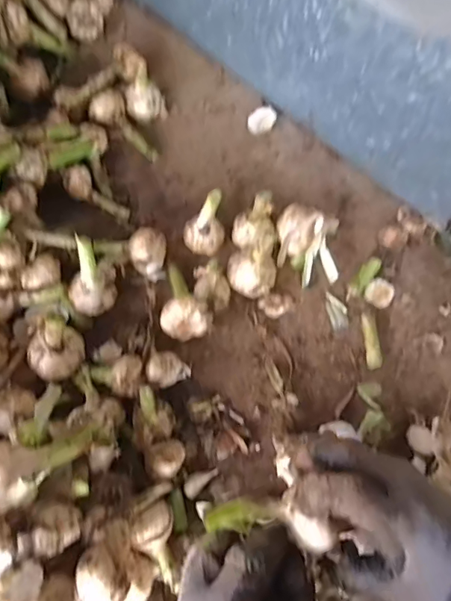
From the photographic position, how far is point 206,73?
2.353 ft

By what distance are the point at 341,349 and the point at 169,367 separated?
221 mm

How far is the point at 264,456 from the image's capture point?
51.2cm

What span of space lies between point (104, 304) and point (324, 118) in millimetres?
411

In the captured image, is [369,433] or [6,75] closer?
[369,433]

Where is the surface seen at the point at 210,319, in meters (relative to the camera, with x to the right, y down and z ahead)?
(-0.018, 0.023, 0.538)

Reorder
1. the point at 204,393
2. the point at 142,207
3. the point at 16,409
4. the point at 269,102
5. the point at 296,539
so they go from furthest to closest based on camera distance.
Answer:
the point at 269,102
the point at 142,207
the point at 204,393
the point at 16,409
the point at 296,539

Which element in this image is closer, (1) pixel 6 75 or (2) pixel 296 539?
(2) pixel 296 539

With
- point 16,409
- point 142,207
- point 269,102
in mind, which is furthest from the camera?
point 269,102

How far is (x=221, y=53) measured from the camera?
0.70 meters

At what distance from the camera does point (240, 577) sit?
0.27 meters

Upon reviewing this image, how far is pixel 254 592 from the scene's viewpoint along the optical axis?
26.5 centimetres

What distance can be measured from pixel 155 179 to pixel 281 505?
47.7 cm

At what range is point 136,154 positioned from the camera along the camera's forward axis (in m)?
0.64

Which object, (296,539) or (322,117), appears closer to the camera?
(296,539)

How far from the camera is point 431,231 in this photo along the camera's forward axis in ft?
2.09

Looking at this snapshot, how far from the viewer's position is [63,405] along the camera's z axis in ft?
1.61

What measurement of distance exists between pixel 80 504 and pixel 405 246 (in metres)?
0.52

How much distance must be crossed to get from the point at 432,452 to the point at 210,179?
459 mm

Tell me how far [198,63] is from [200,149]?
16.6 centimetres

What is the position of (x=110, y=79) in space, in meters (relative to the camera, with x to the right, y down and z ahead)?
(-0.162, -0.310, 0.622)

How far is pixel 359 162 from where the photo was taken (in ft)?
2.16

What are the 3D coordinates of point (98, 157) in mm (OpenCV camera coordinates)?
(-175, -198, 612)
